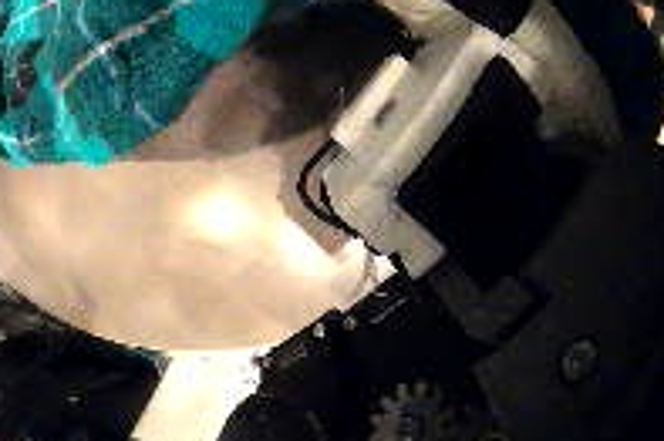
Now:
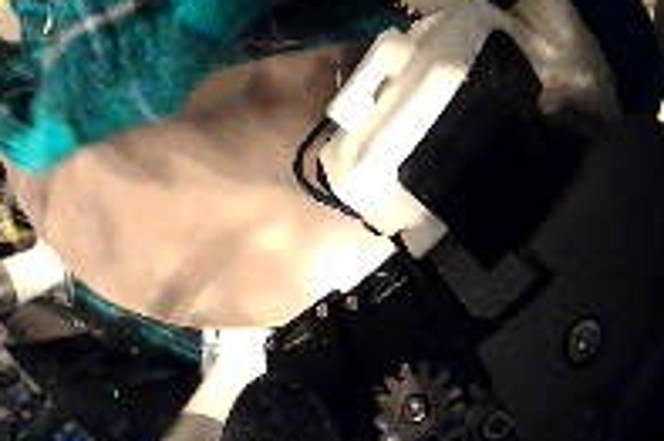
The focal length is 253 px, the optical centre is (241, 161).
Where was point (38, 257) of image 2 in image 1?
out of view
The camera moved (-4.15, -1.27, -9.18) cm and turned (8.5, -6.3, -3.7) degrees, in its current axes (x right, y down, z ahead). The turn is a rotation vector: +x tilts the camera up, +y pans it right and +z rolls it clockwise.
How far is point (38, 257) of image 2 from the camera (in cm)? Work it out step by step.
Same point in image 1: out of view, so can't triangulate
Depth by eye ≈ 41.7 cm
